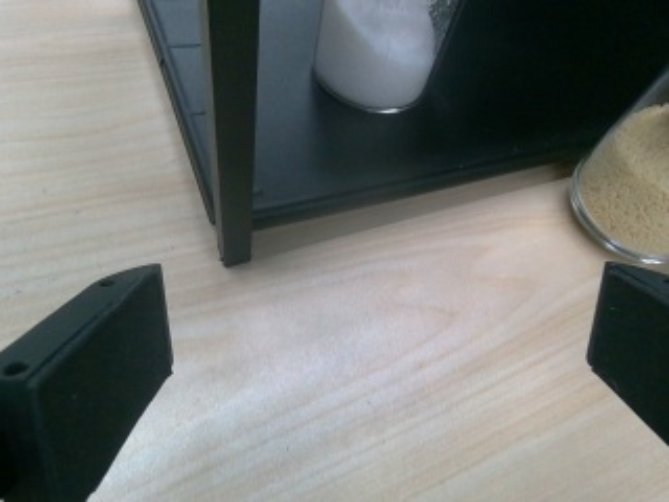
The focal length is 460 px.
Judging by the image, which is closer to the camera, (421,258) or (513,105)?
(421,258)

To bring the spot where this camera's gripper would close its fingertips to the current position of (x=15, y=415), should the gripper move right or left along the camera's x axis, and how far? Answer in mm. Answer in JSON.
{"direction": "left", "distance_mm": 51}

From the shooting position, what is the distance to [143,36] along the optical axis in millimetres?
235

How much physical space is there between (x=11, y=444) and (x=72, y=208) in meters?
0.146

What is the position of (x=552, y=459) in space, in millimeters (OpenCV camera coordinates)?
(80, 76, 164)

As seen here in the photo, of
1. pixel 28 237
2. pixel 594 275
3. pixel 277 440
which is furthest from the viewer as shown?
pixel 594 275

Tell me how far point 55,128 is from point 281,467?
0.559 ft

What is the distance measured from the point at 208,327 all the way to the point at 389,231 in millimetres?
87

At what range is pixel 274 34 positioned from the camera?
23.0 cm

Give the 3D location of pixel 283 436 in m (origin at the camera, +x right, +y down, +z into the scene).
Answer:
(-0.017, 0.063, 0.154)

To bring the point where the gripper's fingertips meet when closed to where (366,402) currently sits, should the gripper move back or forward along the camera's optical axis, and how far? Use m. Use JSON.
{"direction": "forward", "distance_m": 0.051}

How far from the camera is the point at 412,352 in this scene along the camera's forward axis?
0.177 meters

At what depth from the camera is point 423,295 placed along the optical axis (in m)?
0.190

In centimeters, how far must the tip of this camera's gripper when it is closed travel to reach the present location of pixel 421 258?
9.0

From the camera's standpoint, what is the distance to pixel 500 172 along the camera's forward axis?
0.211 meters

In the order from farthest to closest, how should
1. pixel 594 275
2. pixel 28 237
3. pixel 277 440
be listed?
pixel 594 275, pixel 28 237, pixel 277 440

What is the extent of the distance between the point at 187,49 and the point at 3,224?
11.0cm

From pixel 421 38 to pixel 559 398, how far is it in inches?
6.06

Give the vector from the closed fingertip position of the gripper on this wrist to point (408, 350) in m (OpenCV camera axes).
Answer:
(0.019, 0.031, 0.063)

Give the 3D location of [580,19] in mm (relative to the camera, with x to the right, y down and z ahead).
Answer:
(167, -157, 305)

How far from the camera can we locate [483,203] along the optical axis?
0.717 feet

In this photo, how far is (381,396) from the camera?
16.6 cm

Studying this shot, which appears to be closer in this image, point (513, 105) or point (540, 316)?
point (540, 316)

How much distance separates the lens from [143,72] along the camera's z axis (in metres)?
0.223

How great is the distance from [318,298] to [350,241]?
3.0 cm

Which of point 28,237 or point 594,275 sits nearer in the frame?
point 28,237

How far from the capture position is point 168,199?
0.630 ft
